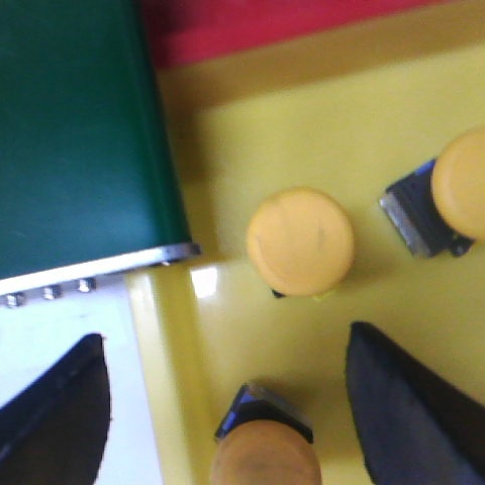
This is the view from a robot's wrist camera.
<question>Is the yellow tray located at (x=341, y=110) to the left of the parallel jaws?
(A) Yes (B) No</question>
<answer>B</answer>
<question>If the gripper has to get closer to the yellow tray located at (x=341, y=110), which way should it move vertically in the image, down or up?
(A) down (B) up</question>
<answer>B</answer>
